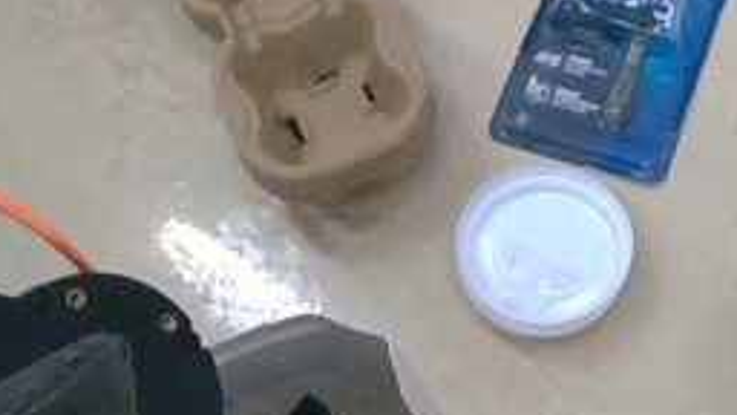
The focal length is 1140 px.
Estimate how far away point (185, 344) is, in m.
0.25
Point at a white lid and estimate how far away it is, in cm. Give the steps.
Location: (545, 234)
Opposite edges: (456, 252), (631, 252)
Size in the image = 631 - 456 = 175 px
True size ≈ 9.2 cm
Depth = focal length × true size / size in the image = 1140 × 9.2 / 175 = 59.9 cm
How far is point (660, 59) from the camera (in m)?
0.65
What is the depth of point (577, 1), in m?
0.67
